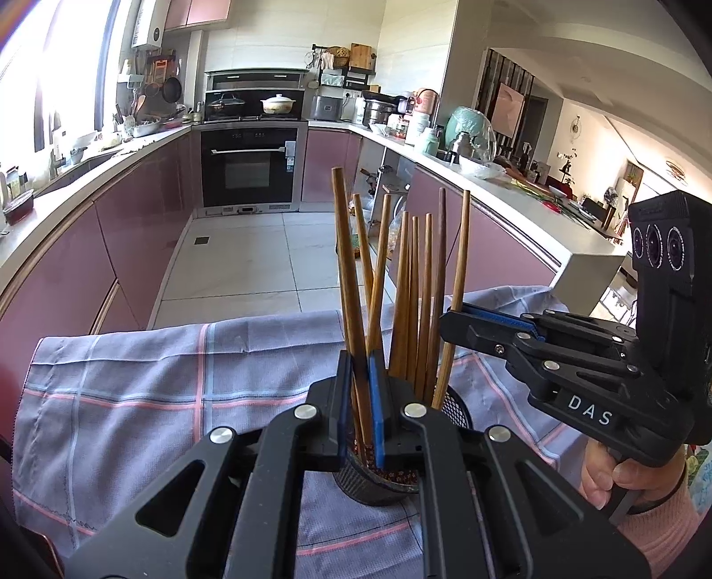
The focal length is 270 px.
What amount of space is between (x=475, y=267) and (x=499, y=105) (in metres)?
3.204

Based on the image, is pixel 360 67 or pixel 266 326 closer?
pixel 266 326

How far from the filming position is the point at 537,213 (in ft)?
2.472

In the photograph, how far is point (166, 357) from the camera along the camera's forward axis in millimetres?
256

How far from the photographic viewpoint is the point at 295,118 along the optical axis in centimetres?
185.9

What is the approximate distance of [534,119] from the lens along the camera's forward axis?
2923 mm

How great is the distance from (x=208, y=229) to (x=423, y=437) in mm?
2179

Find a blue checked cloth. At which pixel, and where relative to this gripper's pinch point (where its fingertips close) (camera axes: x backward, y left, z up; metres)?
(133, 392), offset (-0.078, 0.248, -0.080)

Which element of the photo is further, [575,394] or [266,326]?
[266,326]

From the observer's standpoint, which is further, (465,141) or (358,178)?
(358,178)

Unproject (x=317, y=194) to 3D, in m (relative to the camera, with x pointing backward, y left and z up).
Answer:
(-2.225, 0.351, 0.796)

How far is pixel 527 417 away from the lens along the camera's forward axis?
0.901ft

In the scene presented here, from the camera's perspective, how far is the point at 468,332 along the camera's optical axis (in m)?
0.155

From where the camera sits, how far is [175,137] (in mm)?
1207

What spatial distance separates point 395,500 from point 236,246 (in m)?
1.825

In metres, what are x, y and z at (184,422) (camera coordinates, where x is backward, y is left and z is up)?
(-0.210, 0.174, -0.135)

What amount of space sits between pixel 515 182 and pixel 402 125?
0.840m

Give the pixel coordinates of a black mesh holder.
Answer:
(454, 412)

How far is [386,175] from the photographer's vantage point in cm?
157.7
